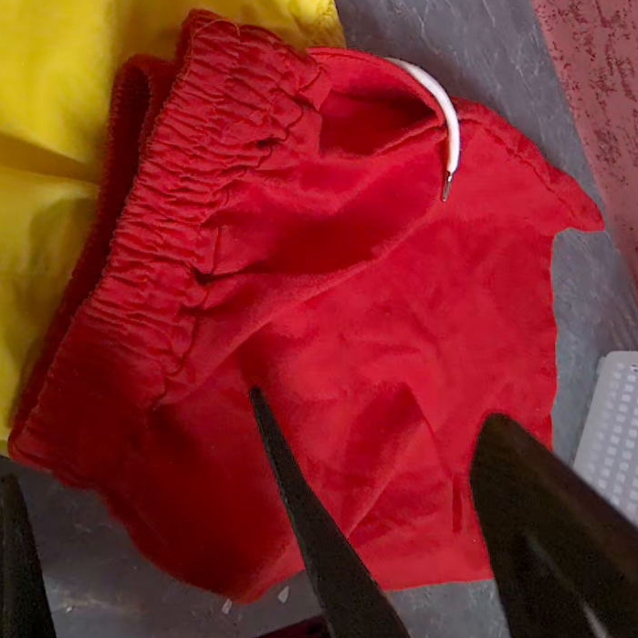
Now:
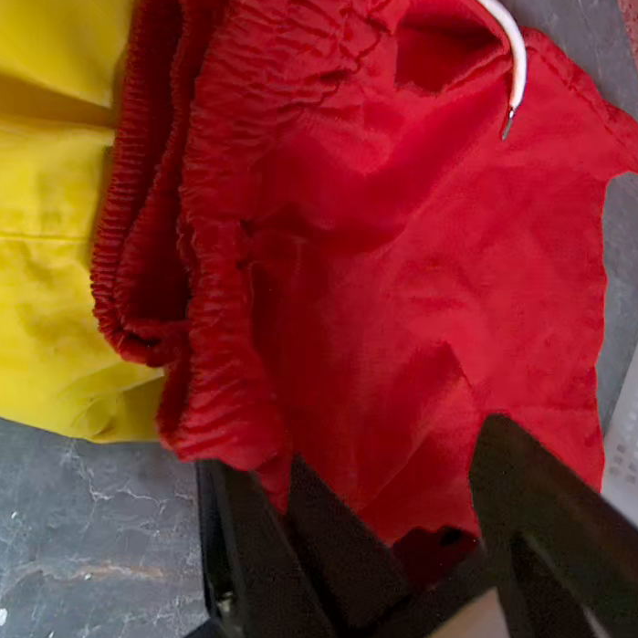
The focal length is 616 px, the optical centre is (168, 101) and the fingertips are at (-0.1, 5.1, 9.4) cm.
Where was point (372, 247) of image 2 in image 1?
[327, 294]
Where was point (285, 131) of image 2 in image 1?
[233, 189]
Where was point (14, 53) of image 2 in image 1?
[14, 116]
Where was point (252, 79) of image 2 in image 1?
[196, 143]
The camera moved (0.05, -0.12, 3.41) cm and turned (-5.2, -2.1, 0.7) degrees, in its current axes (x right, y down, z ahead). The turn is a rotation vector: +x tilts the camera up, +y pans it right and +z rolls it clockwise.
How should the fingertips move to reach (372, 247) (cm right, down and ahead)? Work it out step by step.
Match in image 1: (327, 294)
Lens distortion: small
Corrected for the turn = (327, 294) rotated by (5.2, 2.1, -0.7) degrees = (349, 234)
Shift in x = 349 − 372 = -23 px
Pixels from centre = 349 − 168 = 181 px
Depth = (focal length × move right − pixels from centre × move ahead) ÷ shift = (616 × 0.05 − 181 × 3.41) ÷ (-23) = (30.8 − 617.21) ÷ (-23) = -586.41 ÷ (-23) = 25.5 cm
Right of the camera ≈ 8.4 cm
Down from the camera ≈ 5.7 cm
Offset = (right, down, depth) − fingertips = (8.4, 5.7, 25.5) − (-0.1, 5.1, 9.4) = (8.5, 0.6, 16.1) cm
Between the fingers? no
